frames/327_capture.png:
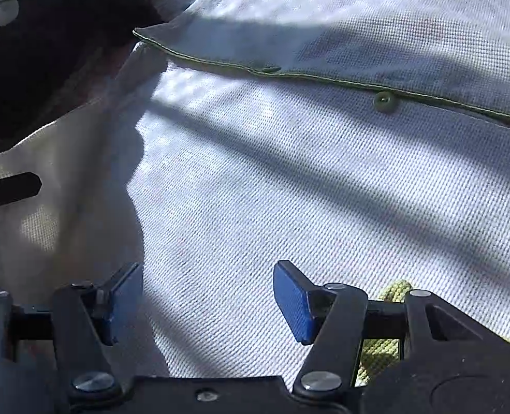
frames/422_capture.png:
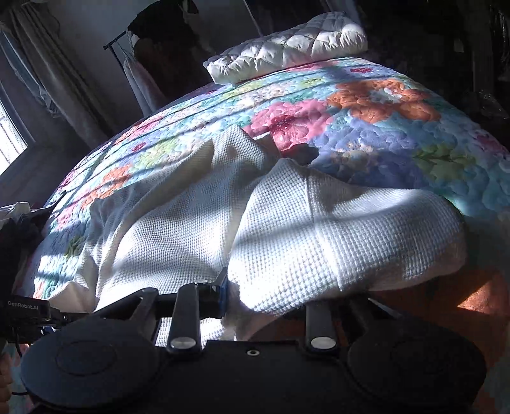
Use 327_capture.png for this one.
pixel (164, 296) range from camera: 0.24 metres
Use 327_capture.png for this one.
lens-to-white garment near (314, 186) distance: 0.24 metres
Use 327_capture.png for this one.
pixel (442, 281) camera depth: 0.17 metres
